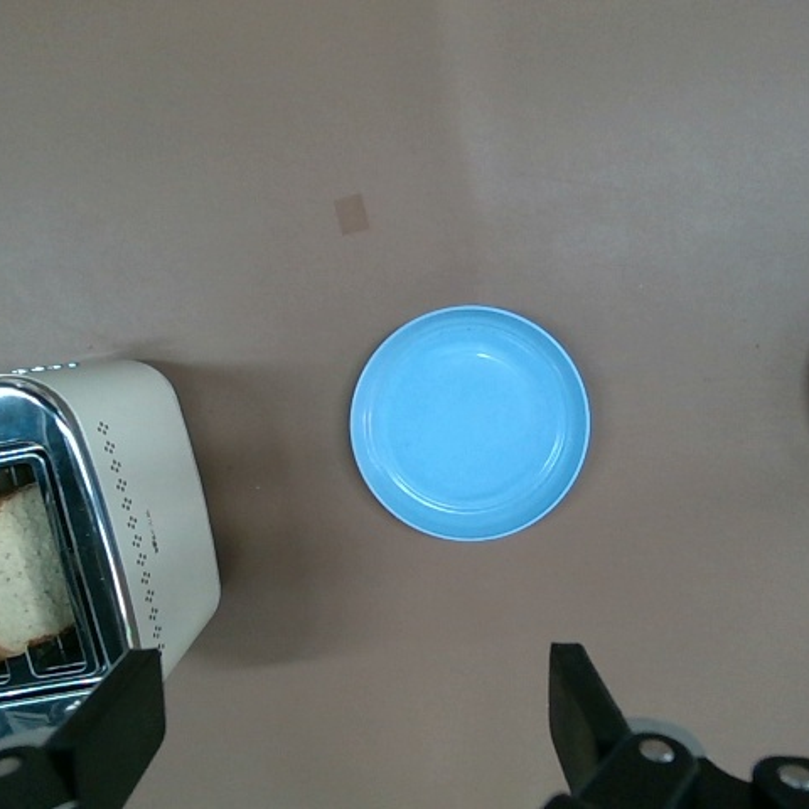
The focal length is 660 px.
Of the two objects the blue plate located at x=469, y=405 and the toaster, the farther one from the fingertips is the blue plate.
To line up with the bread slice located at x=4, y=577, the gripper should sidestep left.
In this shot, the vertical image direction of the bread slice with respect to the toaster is down.
